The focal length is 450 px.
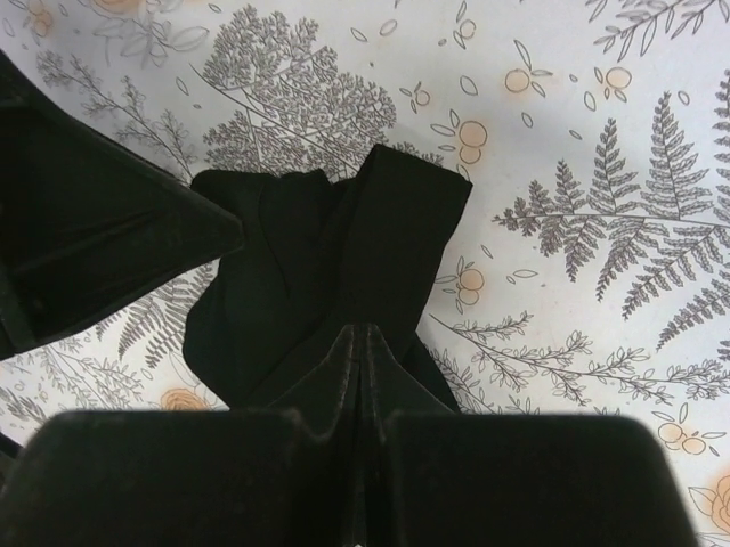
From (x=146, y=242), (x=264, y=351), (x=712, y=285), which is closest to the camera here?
(x=146, y=242)

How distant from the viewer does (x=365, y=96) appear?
0.18 metres

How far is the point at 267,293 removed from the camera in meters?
0.20

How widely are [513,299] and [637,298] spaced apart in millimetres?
46

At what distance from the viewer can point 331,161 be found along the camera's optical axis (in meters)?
0.20

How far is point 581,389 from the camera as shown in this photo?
0.633 feet

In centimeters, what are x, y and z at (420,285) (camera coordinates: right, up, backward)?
(2.2, -0.3, -18.2)

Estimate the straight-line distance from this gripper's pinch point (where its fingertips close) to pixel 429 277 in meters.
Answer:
0.05

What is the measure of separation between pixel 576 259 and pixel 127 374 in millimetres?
262

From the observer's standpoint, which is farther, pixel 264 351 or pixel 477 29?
pixel 264 351

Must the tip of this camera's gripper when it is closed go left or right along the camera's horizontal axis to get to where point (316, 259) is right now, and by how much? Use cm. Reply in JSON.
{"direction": "left", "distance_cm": 1.9}

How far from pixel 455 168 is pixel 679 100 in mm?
79

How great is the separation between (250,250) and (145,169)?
68 millimetres

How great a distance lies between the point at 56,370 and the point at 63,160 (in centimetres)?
23.4

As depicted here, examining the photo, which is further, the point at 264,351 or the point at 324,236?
the point at 264,351

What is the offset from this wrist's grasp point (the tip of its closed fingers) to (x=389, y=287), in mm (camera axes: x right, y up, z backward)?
(11, 15, -31)

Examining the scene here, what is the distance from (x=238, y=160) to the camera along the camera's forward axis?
0.685ft

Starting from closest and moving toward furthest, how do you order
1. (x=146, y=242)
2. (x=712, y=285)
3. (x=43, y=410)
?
(x=146, y=242), (x=712, y=285), (x=43, y=410)

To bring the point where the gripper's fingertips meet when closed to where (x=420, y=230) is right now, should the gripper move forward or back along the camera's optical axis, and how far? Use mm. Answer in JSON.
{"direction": "forward", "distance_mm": 29}

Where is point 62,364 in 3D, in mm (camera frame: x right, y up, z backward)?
(-200, -57, -293)

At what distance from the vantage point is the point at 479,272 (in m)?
0.19

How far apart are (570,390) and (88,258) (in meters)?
0.19

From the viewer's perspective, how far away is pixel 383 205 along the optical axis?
177mm

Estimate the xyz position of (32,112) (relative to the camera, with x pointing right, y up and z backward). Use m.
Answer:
(-0.085, 0.042, -0.113)

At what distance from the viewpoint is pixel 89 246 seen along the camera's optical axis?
13.4 cm

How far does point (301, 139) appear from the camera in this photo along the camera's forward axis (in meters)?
0.20
